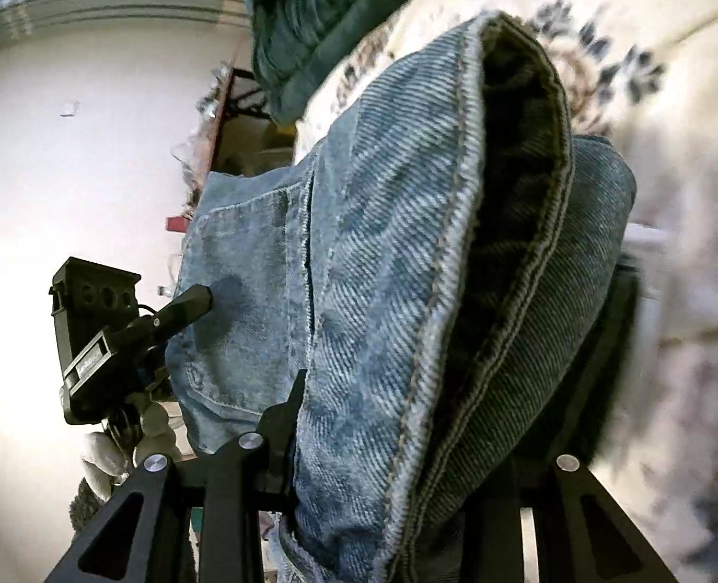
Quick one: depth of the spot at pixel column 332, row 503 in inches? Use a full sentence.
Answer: In camera coordinates, the spot at pixel column 332, row 503 has a depth of 2.4 inches.
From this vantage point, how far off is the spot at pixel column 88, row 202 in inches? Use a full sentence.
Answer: The range from the camera to the spot at pixel column 88, row 202 is 51.5 inches.
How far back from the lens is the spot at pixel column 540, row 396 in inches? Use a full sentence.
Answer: As far as I can tell, the spot at pixel column 540, row 396 is 2.4 inches from the camera.
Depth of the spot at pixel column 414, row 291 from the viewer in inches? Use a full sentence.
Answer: The camera sees the spot at pixel column 414, row 291 at a depth of 2.0 inches.
